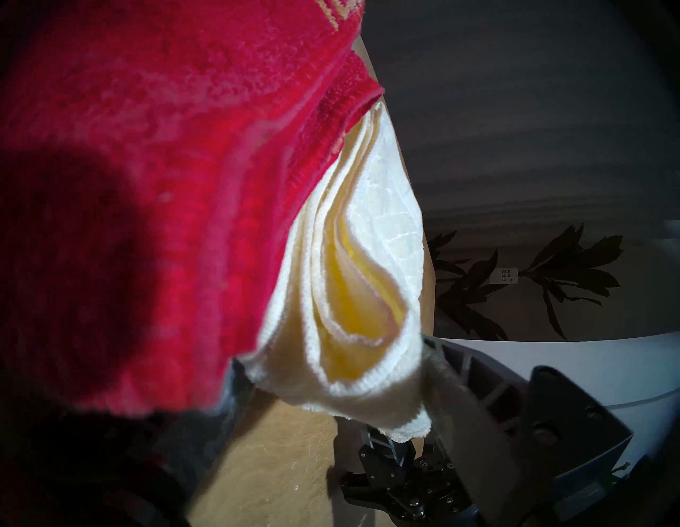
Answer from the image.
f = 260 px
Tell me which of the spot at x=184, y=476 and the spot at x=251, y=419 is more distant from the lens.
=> I think the spot at x=251, y=419.
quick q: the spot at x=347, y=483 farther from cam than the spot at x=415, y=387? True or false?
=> True.
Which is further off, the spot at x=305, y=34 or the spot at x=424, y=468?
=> Farther: the spot at x=424, y=468
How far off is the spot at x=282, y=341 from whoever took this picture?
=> It's 2.9 inches away.
